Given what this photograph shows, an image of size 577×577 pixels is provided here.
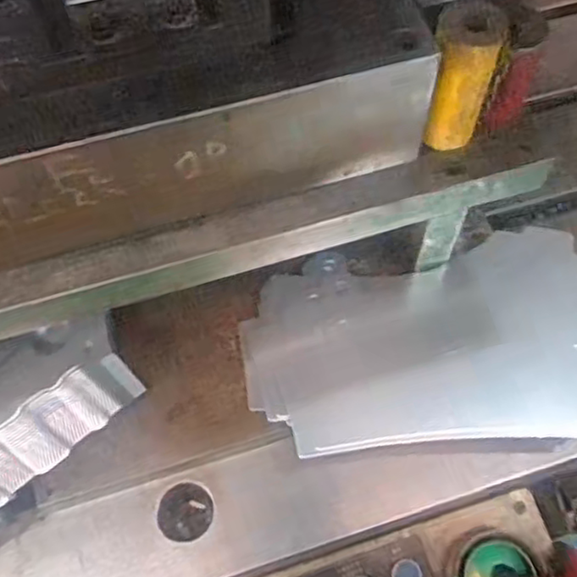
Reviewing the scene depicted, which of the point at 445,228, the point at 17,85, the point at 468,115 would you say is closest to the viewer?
the point at 17,85

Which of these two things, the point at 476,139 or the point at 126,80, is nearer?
the point at 126,80

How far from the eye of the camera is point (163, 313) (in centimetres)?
66.7

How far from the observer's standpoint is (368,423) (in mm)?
619

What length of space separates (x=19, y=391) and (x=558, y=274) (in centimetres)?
52.0

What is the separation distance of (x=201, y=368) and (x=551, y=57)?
592 mm

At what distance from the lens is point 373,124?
0.499 m

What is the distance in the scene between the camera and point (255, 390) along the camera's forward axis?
61.6 cm

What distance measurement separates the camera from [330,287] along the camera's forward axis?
2.157 ft

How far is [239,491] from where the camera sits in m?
0.624

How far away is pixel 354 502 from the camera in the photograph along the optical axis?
2.064 ft

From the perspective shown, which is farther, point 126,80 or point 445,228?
point 445,228

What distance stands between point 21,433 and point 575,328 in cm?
51.0

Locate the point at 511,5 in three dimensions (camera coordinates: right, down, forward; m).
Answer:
(0.172, -0.219, 0.500)

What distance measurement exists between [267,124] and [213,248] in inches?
4.63

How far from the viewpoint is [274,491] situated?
62.5cm

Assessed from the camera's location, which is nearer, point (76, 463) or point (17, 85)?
point (17, 85)

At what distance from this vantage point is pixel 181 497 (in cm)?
67.4

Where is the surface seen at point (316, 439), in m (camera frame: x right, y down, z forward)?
(0.026, 0.139, 0.598)

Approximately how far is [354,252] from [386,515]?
26.7cm

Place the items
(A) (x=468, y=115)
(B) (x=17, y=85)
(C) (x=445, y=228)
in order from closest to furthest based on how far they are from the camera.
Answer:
(B) (x=17, y=85), (A) (x=468, y=115), (C) (x=445, y=228)

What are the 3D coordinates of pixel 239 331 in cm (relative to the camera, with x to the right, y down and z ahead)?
(-4.9, 4.4, 65.9)

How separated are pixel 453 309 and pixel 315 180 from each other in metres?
0.229
